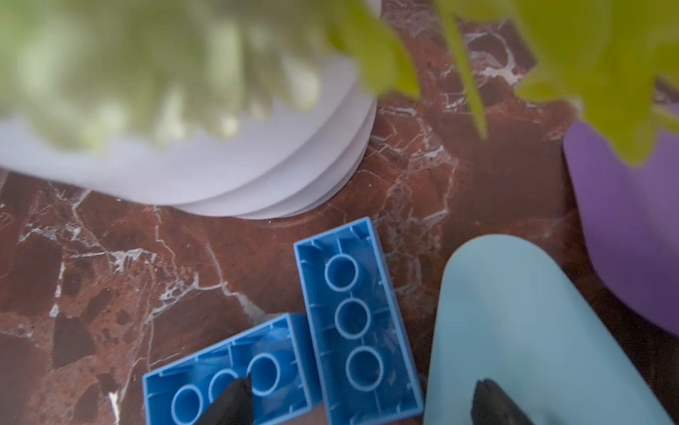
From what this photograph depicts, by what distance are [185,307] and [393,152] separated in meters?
0.122

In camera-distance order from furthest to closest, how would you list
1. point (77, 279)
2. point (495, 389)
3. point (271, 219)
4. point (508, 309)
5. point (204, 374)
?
point (77, 279) > point (271, 219) > point (204, 374) > point (508, 309) > point (495, 389)

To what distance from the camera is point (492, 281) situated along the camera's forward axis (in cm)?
12.0

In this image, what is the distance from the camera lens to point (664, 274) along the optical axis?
0.308ft

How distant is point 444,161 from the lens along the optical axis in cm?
14.6

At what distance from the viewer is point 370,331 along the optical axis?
4.67 inches

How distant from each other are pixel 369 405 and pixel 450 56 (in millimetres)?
150

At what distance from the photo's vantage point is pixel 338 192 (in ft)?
0.514

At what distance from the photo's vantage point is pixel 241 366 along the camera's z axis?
0.128 meters

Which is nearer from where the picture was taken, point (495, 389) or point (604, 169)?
point (495, 389)

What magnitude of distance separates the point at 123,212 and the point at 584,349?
22.2 cm

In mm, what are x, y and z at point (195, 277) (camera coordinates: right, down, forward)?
(-71, 30, 166)

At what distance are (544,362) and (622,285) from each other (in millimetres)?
35

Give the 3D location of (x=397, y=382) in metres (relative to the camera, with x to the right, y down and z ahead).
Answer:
(0.020, 0.054, 0.111)

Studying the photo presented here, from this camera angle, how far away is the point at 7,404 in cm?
17.6

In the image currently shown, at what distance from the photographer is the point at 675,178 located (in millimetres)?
104

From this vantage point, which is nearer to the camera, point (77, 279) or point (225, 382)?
point (225, 382)

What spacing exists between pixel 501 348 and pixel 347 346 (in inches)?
2.07

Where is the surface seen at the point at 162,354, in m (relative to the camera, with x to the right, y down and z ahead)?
(-0.083, 0.063, 0.160)

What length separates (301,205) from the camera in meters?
0.145

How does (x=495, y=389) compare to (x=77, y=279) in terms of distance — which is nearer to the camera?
(x=495, y=389)

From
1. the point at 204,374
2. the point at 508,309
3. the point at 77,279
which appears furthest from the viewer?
the point at 77,279

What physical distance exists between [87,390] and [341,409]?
13.4 centimetres
